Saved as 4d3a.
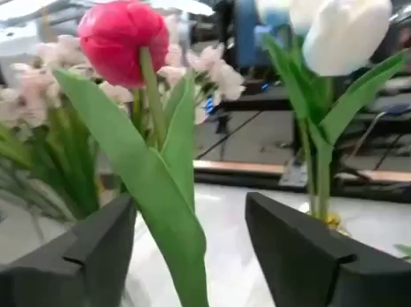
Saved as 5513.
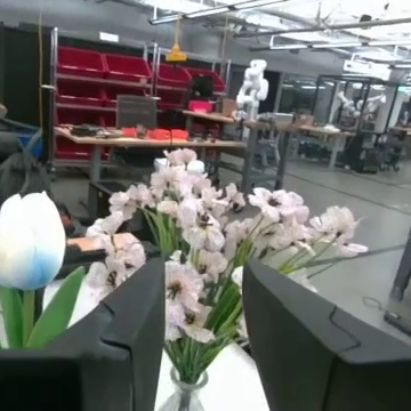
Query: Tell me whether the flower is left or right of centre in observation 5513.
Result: left
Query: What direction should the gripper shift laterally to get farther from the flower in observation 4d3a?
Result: right
